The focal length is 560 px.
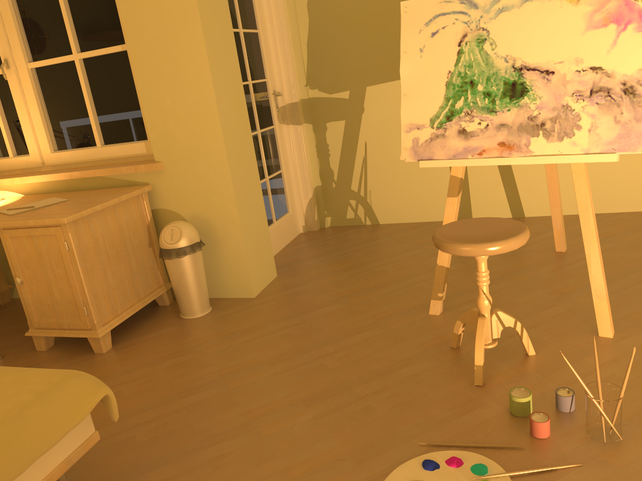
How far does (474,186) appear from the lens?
4011 millimetres

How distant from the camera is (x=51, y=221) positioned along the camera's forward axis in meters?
2.60

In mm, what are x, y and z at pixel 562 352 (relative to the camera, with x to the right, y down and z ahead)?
(956, 443, 2200)

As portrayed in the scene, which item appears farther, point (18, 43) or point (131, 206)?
point (18, 43)

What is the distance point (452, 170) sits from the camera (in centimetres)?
252

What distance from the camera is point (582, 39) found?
212 centimetres

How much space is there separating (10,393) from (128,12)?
2.09 m

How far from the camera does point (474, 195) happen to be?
4.03 meters

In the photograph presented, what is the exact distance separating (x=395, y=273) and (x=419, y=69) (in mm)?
1240

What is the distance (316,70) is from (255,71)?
1.70 ft

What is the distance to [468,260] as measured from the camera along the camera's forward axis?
331 cm

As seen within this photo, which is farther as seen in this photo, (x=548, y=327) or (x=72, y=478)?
(x=548, y=327)

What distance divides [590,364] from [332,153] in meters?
2.63

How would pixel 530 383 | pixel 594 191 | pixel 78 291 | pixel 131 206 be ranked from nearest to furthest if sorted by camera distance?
pixel 530 383
pixel 78 291
pixel 131 206
pixel 594 191

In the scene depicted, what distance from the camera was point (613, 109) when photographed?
208 centimetres

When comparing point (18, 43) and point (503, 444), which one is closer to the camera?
point (503, 444)

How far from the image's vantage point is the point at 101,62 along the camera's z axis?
3236 millimetres

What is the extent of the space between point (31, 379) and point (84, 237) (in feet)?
3.81

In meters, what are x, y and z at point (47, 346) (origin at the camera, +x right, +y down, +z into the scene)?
(-1.45, 0.56, 2.95)

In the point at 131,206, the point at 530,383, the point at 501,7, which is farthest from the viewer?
the point at 131,206

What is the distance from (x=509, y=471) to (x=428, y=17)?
186 centimetres

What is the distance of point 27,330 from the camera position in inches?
129

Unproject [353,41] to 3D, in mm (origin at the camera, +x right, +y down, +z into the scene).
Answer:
(230, -1417, 3959)
